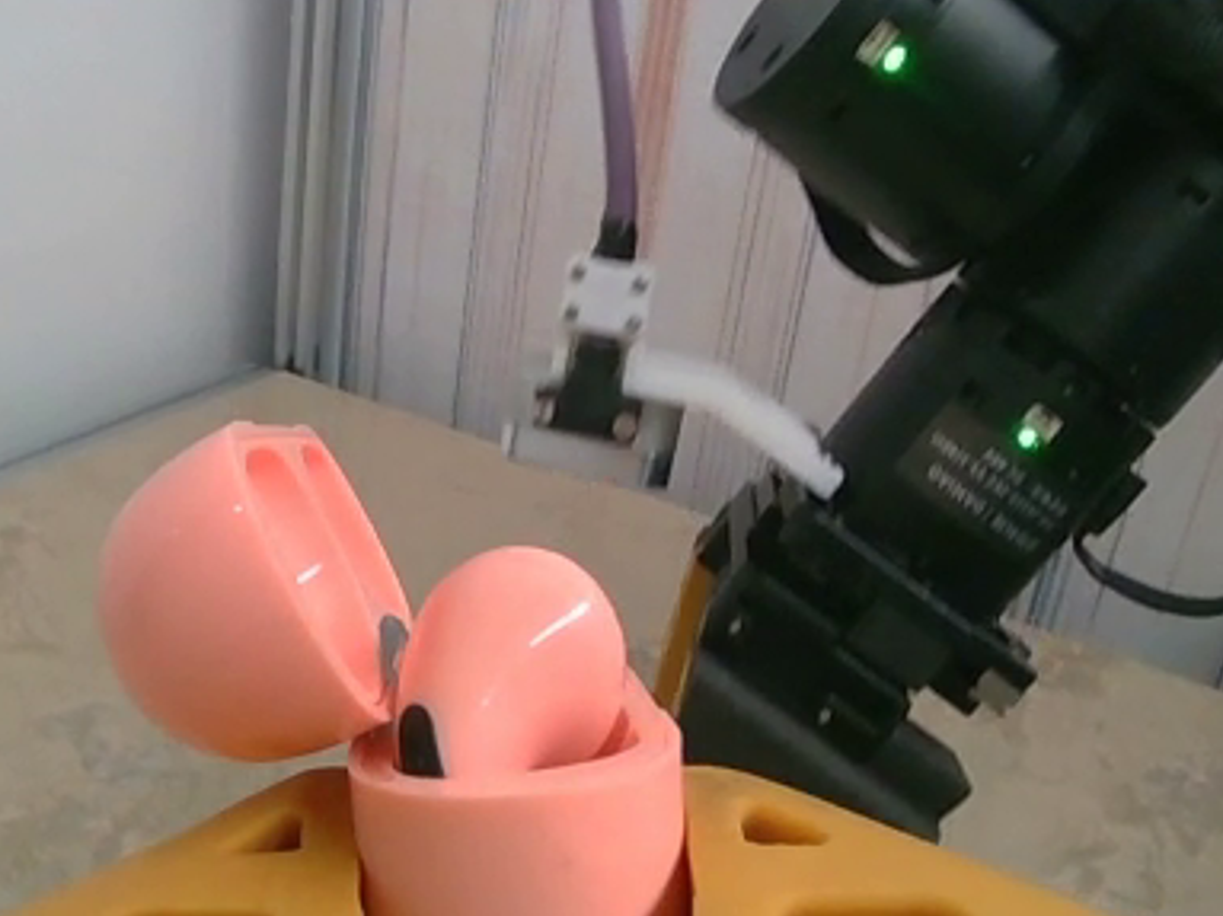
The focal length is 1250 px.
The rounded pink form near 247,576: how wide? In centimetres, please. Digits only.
2.1
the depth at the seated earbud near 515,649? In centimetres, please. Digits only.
8.4
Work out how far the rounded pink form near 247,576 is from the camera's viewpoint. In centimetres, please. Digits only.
8.4
